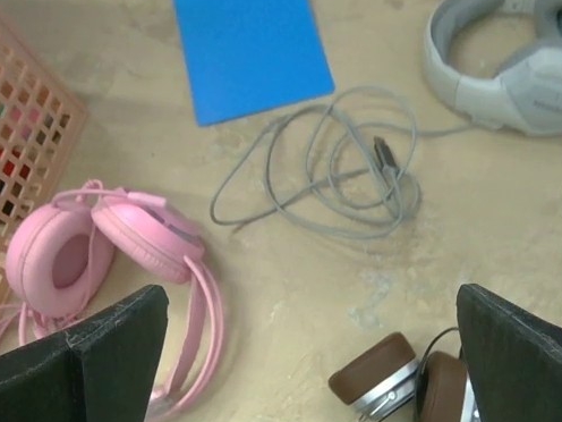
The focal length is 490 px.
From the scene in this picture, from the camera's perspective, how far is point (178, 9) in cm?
63.4

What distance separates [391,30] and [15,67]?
40.1 centimetres

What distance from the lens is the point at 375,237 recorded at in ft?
1.58

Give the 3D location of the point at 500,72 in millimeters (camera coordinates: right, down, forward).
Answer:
(210, -133, 464)

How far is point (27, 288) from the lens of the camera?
422 mm

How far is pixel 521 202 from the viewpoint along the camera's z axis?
18.60 inches

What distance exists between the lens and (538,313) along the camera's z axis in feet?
1.40

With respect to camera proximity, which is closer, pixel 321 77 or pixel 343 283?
pixel 343 283

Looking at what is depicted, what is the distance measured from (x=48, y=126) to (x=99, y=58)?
0.441ft

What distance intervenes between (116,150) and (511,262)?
1.439 ft

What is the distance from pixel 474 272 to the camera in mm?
452

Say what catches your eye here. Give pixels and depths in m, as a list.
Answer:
- brown earcups (405,388): 0.363 m

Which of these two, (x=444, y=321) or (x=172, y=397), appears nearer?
(x=172, y=397)

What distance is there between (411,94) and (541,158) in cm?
15.2

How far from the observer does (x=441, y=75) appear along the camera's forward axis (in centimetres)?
49.5

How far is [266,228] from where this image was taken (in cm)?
50.5

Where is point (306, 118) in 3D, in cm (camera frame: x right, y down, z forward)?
(2.9, -10.1, 55.2)

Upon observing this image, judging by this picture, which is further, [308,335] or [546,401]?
[308,335]
